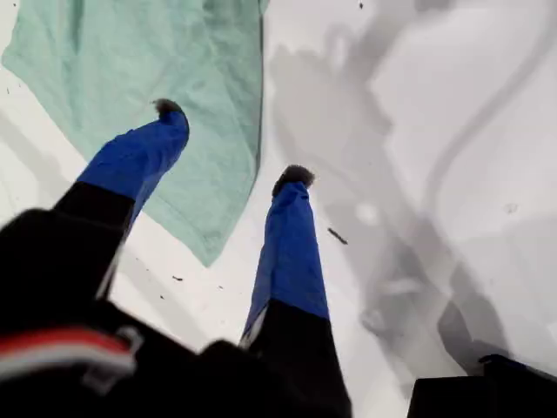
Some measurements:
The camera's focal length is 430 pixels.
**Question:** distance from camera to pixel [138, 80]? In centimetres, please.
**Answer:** 32.8 centimetres

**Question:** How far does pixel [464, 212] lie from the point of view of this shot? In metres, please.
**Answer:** 0.254 metres

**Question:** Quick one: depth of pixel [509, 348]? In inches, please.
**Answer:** 10.7 inches

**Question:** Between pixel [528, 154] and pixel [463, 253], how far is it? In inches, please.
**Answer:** 2.7 inches

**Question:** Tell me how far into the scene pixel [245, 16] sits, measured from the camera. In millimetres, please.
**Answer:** 270 millimetres

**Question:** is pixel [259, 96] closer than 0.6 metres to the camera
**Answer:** yes

